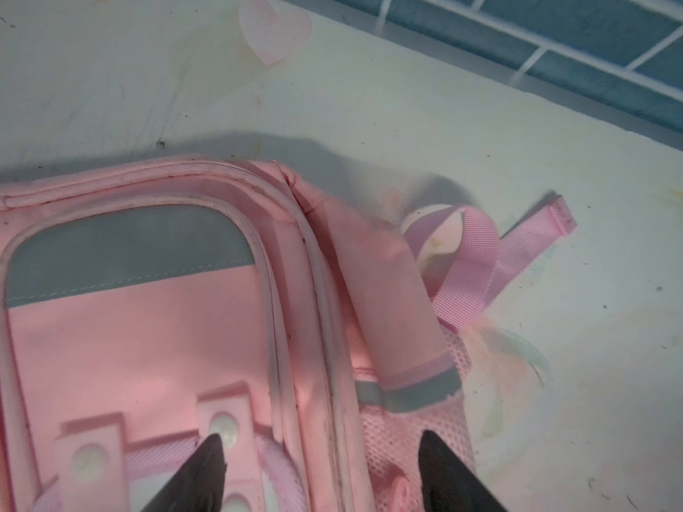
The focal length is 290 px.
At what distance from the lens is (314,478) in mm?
118

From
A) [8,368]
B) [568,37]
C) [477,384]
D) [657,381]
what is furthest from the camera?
[568,37]

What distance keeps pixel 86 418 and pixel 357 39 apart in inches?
10.89

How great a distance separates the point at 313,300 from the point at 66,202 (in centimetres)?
12.6

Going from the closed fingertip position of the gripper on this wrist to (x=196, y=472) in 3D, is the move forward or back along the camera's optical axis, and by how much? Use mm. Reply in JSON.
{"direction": "back", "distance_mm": 21}

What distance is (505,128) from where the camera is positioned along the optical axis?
236mm

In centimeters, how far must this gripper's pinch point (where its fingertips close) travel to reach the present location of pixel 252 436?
4.2

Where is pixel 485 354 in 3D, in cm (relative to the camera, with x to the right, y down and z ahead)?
(9.7, 6.4, 19.9)

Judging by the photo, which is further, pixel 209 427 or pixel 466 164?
pixel 466 164

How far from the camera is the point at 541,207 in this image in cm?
23.0

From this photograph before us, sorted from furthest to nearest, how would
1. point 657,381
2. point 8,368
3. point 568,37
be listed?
point 568,37 → point 657,381 → point 8,368

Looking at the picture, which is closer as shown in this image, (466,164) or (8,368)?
(8,368)

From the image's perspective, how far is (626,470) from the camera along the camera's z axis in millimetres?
201

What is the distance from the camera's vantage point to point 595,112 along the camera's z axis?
0.267 meters

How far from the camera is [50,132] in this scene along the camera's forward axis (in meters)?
0.180

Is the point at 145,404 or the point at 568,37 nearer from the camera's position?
the point at 145,404

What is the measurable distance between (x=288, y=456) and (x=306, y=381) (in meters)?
0.030

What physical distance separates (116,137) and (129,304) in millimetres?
129

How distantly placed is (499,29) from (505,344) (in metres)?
0.223

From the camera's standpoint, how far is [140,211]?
12.9 cm

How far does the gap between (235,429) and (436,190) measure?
18.9 centimetres

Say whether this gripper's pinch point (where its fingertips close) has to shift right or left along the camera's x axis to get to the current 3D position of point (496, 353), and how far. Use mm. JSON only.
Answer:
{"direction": "right", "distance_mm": 113}

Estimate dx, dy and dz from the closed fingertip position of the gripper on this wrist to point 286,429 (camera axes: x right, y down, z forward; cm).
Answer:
(-1.6, 1.2, 2.9)

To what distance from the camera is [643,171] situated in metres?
0.250

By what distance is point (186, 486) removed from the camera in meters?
0.063

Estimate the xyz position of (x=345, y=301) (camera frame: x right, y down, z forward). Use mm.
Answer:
(1, 21, 140)

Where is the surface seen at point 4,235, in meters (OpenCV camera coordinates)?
(-0.154, -0.009, 0.119)
